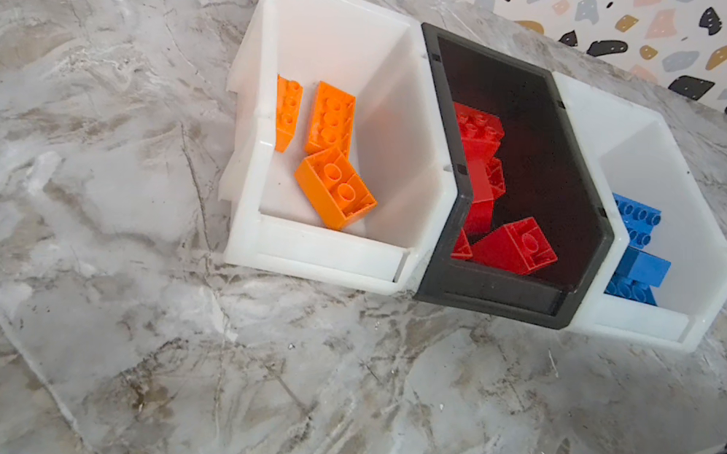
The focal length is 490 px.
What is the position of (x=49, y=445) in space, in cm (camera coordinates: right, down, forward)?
(-14.2, 9.4, 19.7)

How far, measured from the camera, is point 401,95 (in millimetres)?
353

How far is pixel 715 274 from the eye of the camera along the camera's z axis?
425 mm

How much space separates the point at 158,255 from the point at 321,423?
0.13 metres

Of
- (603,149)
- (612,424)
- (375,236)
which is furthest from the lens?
(603,149)

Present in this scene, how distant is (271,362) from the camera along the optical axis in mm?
276

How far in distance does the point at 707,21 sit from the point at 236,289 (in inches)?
26.96

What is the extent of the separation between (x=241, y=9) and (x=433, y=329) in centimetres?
28.3

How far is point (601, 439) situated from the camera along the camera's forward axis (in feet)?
1.27

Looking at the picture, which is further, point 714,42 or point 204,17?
point 714,42

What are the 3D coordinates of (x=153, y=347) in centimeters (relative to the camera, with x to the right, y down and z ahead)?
(-11.1, 6.0, 24.1)

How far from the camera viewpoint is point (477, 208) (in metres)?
0.37

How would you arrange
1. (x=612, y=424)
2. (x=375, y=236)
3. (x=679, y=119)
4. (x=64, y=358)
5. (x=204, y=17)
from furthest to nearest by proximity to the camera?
(x=679, y=119) > (x=612, y=424) > (x=204, y=17) > (x=375, y=236) > (x=64, y=358)

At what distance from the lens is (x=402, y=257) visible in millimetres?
305

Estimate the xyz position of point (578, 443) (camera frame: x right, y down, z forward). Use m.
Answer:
(0.135, 0.135, 0.375)

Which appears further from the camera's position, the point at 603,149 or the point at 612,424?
the point at 603,149

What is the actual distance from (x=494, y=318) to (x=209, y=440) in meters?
0.23

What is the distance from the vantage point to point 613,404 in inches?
16.24

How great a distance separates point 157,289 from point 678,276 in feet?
1.28

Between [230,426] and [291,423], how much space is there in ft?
0.11

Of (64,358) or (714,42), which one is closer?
(64,358)

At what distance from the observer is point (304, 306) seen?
304 mm

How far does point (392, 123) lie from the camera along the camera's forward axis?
1.164 ft
